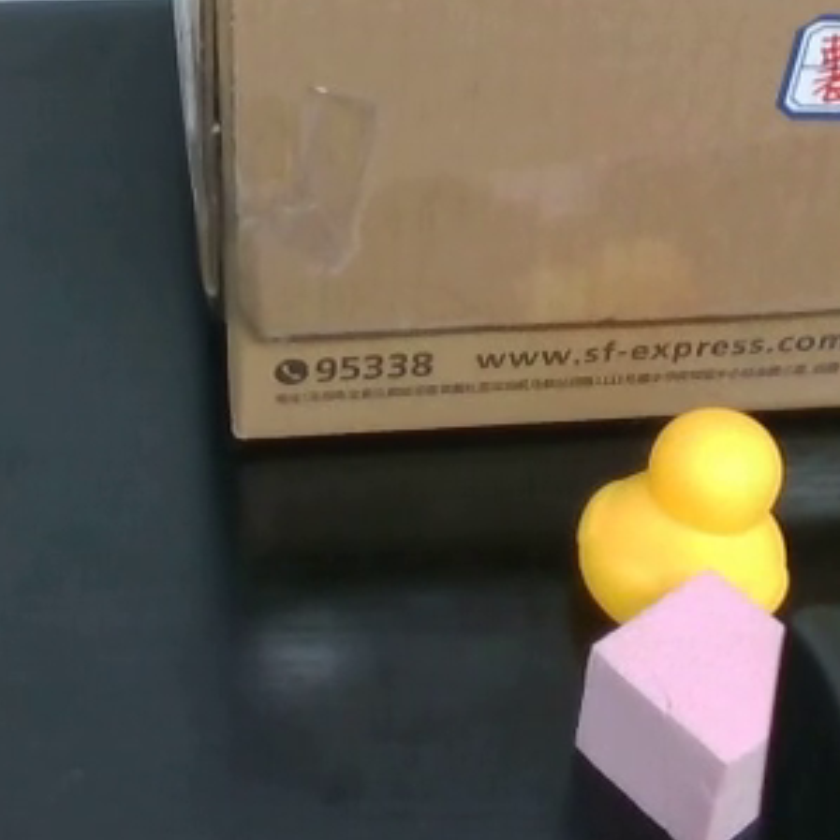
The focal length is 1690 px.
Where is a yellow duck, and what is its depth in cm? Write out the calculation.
Position in the image: (692, 515)
Edge pixels: (579, 521), (775, 507)
Span in the image = √((775 - 579)² + (521 - 507)²) = 196 px
Real span ≈ 4.4 cm
Depth = focal length × real span / span in the image = 1690 × 4.4 / 196 = 37.9 cm
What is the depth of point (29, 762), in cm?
37.8
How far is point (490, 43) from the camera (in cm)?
36.1
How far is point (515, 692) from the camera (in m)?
0.390
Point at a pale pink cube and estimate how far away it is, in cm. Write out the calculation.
Position in the image: (681, 686)
Edge pixels: (621, 791), (774, 622)
Span in the image = √((774 - 621)² + (791 - 622)²) = 228 px
Real span ≈ 4.8 cm
Depth = focal length × real span / span in the image = 1690 × 4.8 / 228 = 35.6 cm
